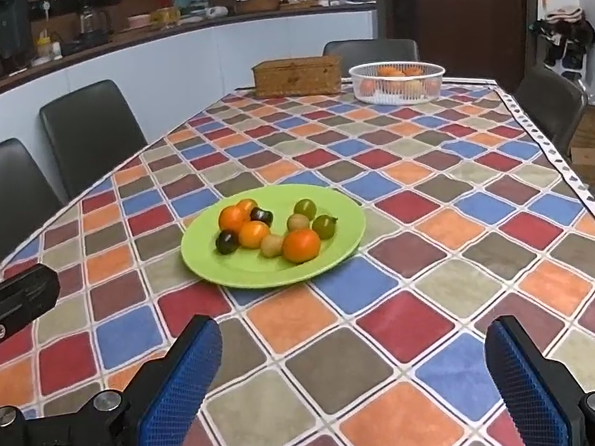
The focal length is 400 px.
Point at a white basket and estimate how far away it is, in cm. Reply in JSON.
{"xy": [397, 81], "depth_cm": 92.3}
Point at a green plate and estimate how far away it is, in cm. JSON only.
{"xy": [342, 247], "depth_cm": 42.5}
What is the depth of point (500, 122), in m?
0.838
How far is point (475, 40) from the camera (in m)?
2.331
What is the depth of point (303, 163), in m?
0.673
